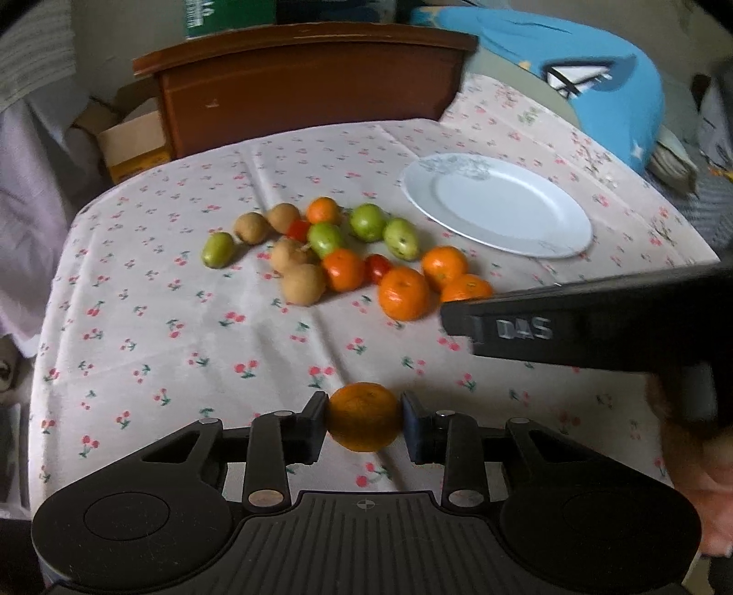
How wide is the fruit at pixel (342, 265), so I know how far to open the claw? Give it in centimeters.

Something like 2.7 centimetres.

I need to know which is nearer the camera, the orange at pixel (362, 412) or the white plate.

It looks like the orange is nearer.

